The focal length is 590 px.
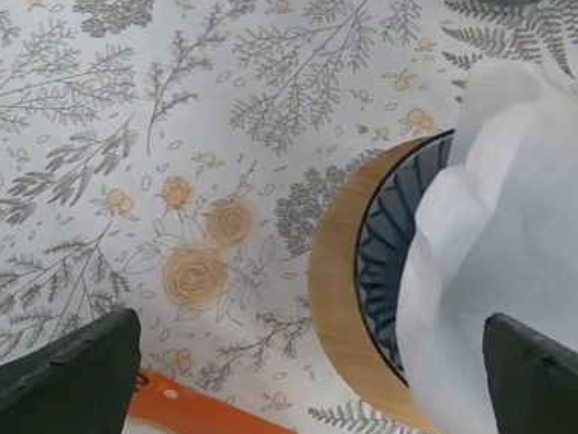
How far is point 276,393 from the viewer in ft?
1.188

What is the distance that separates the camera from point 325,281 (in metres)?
0.230

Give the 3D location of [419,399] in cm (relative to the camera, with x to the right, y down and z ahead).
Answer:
(3.5, 4.9, 15.5)

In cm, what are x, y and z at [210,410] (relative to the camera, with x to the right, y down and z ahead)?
(-4.6, 11.3, 34.0)

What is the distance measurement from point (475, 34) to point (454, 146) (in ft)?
0.876

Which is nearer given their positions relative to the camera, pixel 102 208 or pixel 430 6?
pixel 102 208

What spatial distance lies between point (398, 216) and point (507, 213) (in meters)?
0.033

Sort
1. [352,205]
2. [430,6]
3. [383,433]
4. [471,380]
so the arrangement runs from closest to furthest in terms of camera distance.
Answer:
[471,380], [352,205], [383,433], [430,6]

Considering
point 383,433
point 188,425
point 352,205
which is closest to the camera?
point 352,205

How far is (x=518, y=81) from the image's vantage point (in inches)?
6.46

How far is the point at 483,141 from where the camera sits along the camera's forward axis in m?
0.159

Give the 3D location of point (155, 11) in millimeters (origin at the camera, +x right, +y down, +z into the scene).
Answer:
(-89, -137, 406)

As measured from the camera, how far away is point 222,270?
14.79 inches

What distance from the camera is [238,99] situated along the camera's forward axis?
39.6 centimetres

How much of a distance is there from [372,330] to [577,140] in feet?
0.263

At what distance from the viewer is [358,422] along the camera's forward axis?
359 millimetres

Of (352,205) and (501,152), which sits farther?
(352,205)

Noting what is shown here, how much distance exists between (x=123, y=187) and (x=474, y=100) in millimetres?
267

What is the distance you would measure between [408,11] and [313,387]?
0.259 m

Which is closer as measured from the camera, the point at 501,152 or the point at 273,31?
the point at 501,152

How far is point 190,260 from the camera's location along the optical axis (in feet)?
1.236

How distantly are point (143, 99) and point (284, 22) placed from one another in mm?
107

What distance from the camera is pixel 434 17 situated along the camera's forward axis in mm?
407
